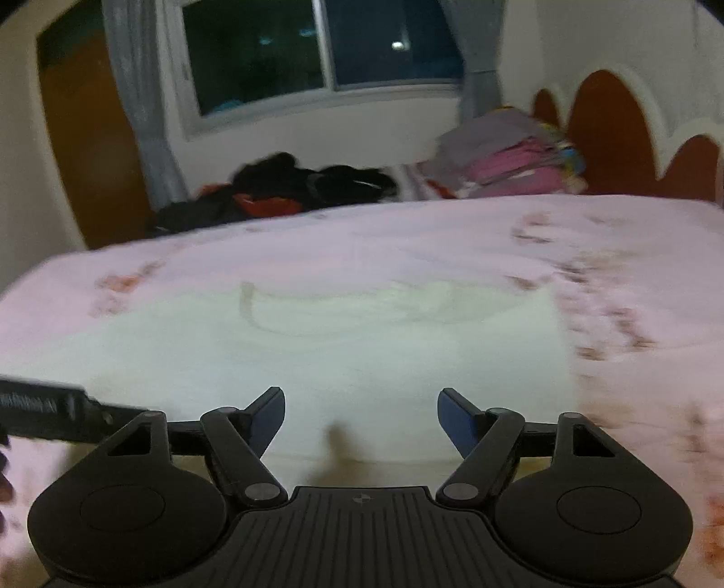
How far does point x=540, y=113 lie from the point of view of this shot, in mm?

1397 mm

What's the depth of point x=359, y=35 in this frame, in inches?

54 in

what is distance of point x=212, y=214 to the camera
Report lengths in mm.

1090 mm

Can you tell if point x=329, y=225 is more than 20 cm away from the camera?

Yes

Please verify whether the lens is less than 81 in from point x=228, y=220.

Yes

